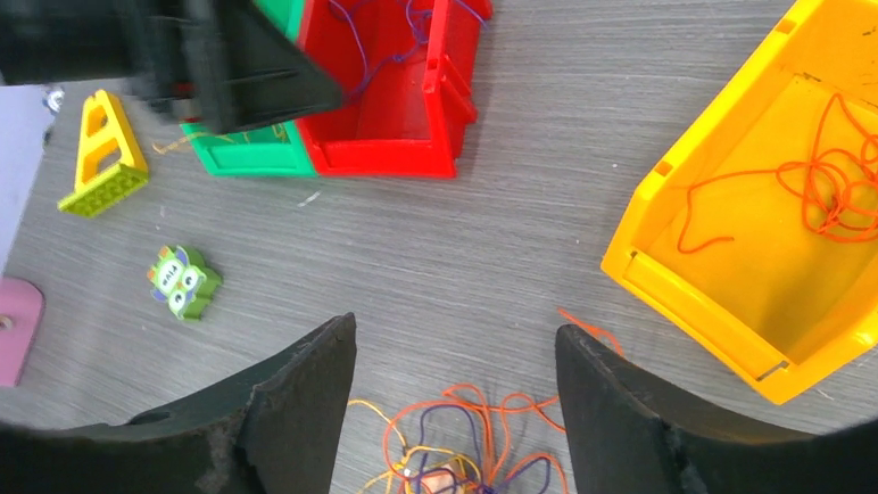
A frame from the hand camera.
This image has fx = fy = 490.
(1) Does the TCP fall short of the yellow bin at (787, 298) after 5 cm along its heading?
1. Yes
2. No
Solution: 1
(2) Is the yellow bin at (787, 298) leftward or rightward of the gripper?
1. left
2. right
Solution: 2
